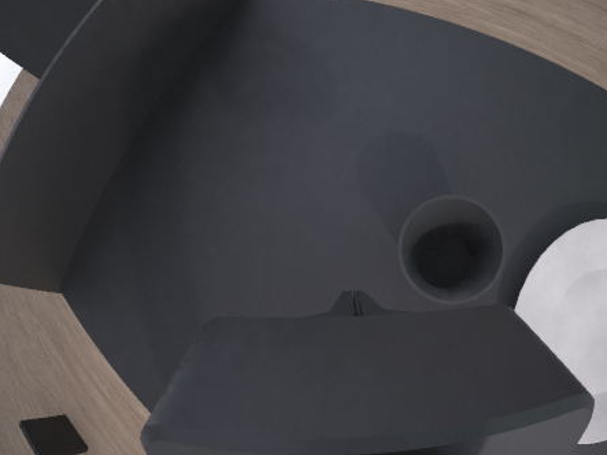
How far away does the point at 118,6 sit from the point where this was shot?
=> Close to 0.361 m.
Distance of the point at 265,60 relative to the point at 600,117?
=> I'd say 0.468 m.
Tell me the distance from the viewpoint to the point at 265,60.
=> Roughly 0.452 m.
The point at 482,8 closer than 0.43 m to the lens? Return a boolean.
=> false
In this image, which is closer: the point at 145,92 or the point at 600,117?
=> The point at 600,117 is nearer the lens.
